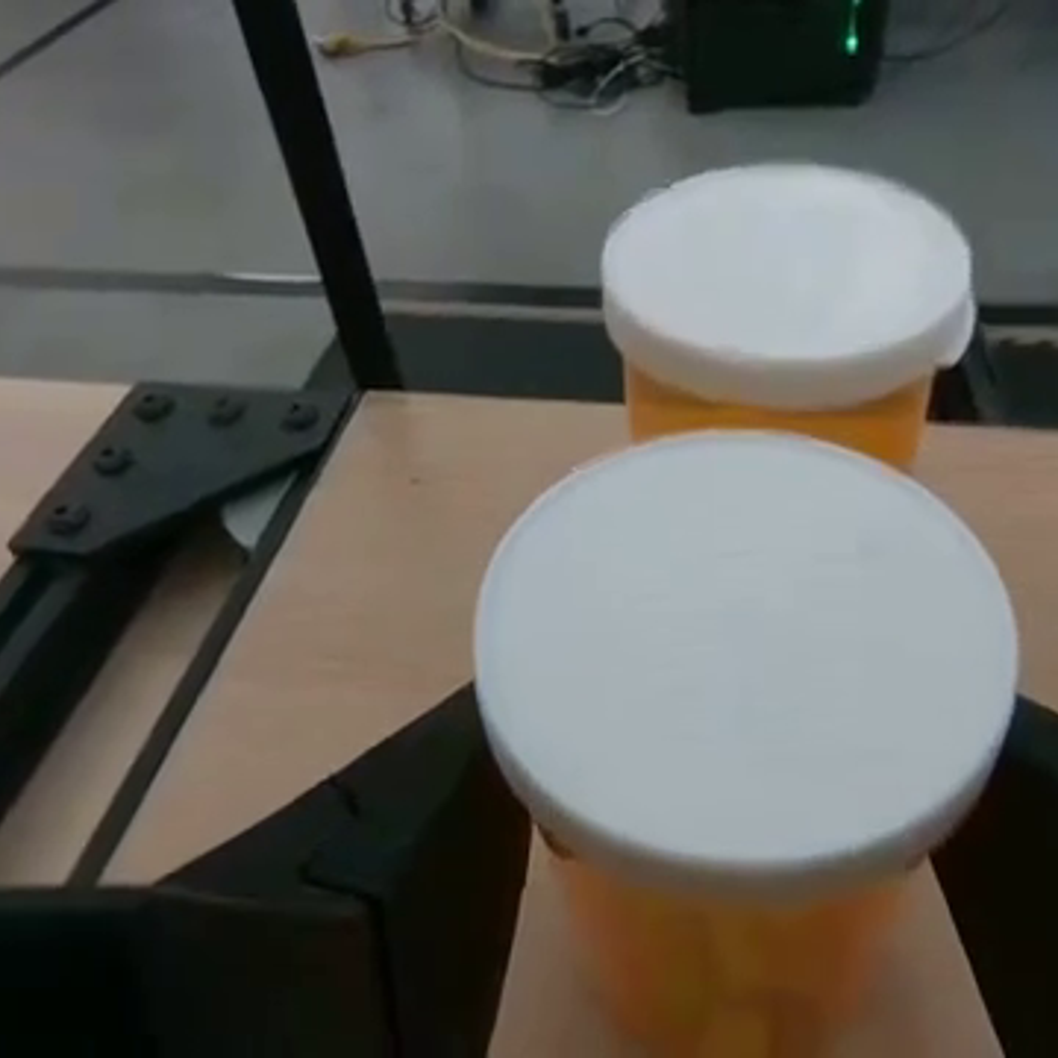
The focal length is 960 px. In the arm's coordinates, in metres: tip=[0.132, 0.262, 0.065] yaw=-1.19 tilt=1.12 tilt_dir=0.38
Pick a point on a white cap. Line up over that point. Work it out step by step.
White cap: at (745, 692)
Going straight down, the gripper lands at: (720, 704)
Error right in the image ≈ -0.001 m
Error up in the image ≈ -0.019 m
Image right, in the arm's axes = (cos(yaw), sin(yaw)) = (cos(-1.19), sin(-1.19)) = (0.372, -0.928)
Image up, in the arm's axes = (-sin(yaw), cos(yaw)) = (0.928, 0.372)
Move = error right · image right + error up · image up = -0.001 · (0.372, -0.928) + (-0.019) · (0.928, 0.372) = (-0.018, -0.006) m
Target = tip + move = (0.132, 0.262) + (-0.018, -0.006) = (0.114, 0.256) m
Length of the move = √((-0.018)² + (-0.006)²) = 0.019 m
Lined up already (within 0.02 m)? 0.019 < 0.02, so yes
